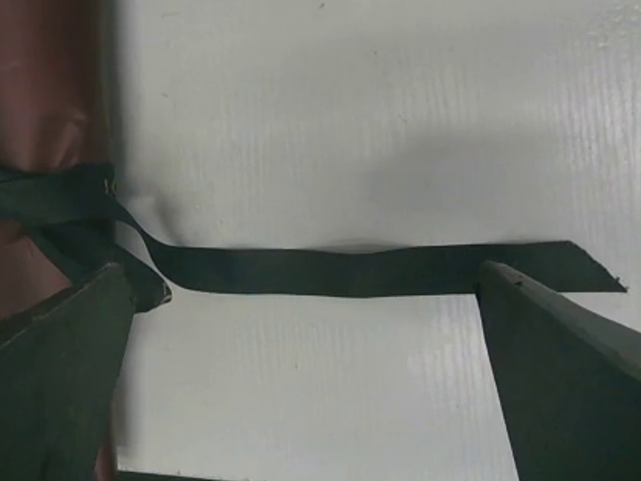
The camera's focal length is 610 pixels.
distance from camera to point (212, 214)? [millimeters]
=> About 330 mm from the camera.
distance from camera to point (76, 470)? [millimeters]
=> About 115 mm from the camera.
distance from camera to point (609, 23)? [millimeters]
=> About 258 mm from the camera.
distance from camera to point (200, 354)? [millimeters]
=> About 348 mm from the camera.
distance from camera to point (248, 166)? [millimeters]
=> About 319 mm from the camera.
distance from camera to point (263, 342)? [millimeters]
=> About 335 mm from the camera.
